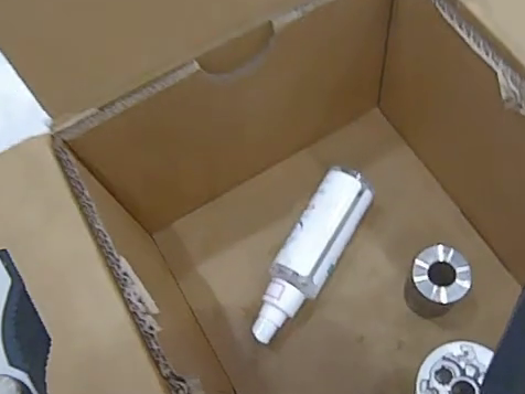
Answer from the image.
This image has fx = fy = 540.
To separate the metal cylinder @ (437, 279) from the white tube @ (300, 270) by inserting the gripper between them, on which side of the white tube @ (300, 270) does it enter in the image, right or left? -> Right.
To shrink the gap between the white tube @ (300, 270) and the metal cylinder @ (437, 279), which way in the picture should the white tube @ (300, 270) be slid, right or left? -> Right.
